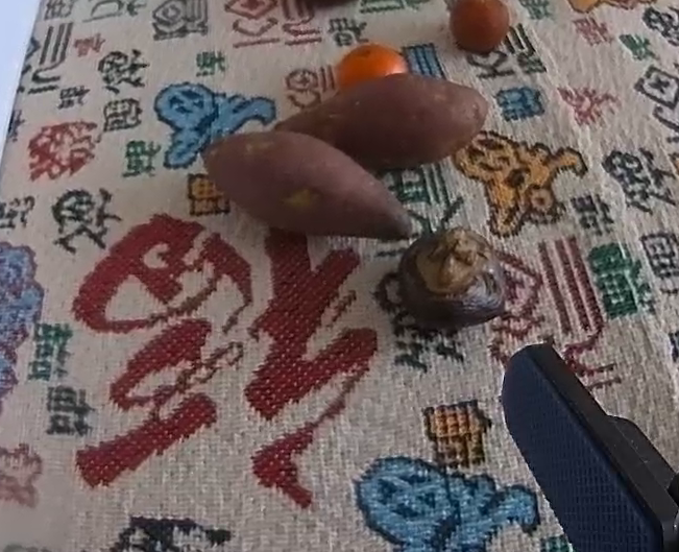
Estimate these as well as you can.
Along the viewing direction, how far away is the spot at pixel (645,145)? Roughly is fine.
Around 280 mm.
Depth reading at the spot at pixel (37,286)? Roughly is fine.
About 259 mm.
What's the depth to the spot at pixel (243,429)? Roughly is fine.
The depth is 227 mm.
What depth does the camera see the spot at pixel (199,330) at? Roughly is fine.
I'd say 248 mm.
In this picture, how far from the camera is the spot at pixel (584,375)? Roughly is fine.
Maybe 231 mm.
